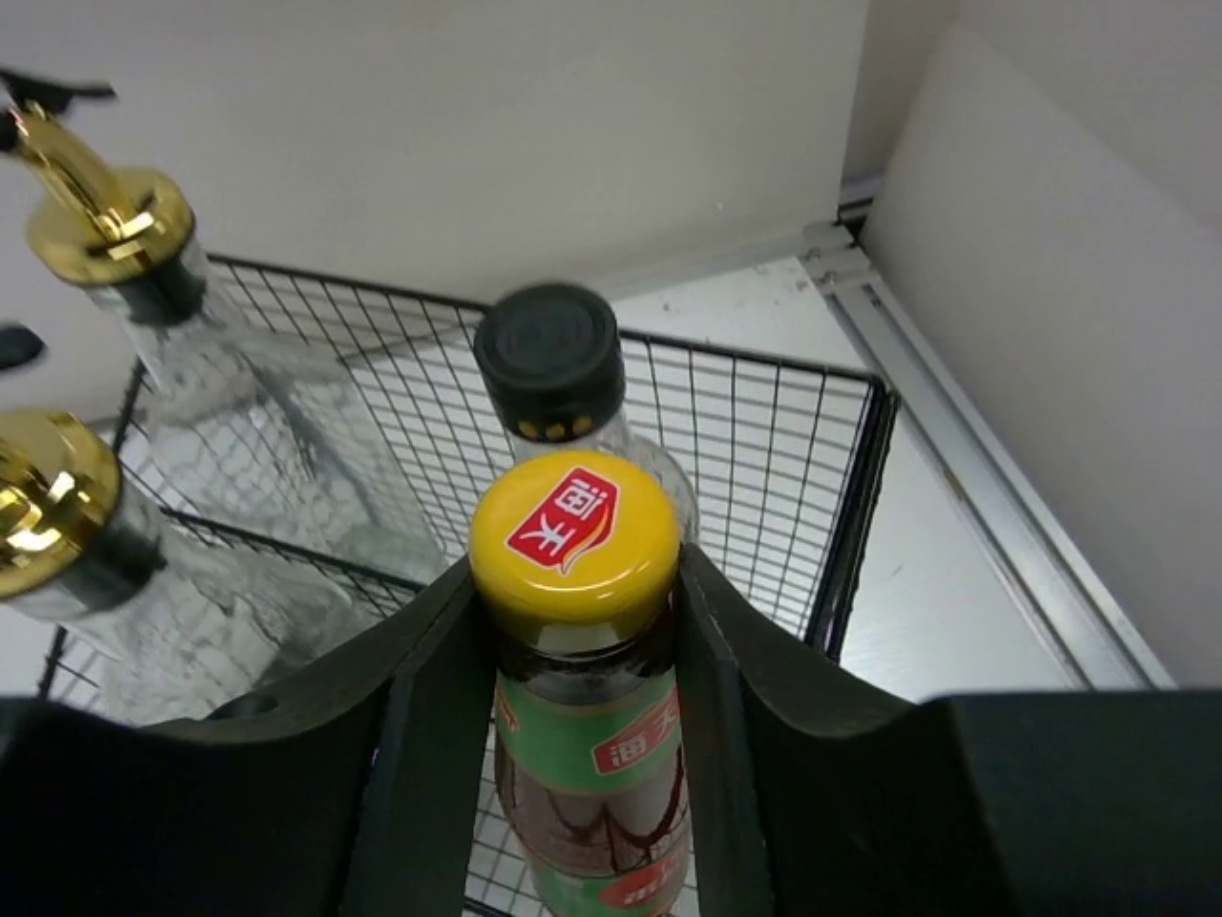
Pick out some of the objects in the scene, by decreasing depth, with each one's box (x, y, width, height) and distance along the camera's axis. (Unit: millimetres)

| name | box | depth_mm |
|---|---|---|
| glass bottle | [0, 71, 443, 512] | 230 |
| glass bottle | [0, 411, 376, 313] | 162 |
| glass bottle | [474, 283, 225, 258] | 156 |

